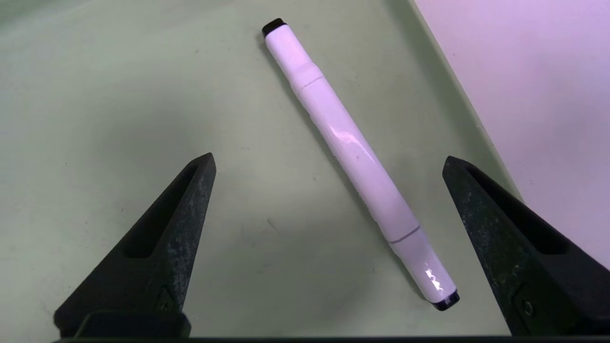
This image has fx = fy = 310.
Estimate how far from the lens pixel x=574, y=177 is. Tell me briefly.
Close to 15.3cm.
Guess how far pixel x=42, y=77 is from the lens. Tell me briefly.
Roughly 15.3cm from the viewpoint.
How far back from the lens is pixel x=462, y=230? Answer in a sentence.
I'd say 14.9cm.
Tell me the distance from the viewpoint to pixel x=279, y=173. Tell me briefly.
Roughly 15.0cm from the viewpoint.
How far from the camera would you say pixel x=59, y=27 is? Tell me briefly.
15.6cm.
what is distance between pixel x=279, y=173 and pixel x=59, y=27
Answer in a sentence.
I'd say 13.6cm.
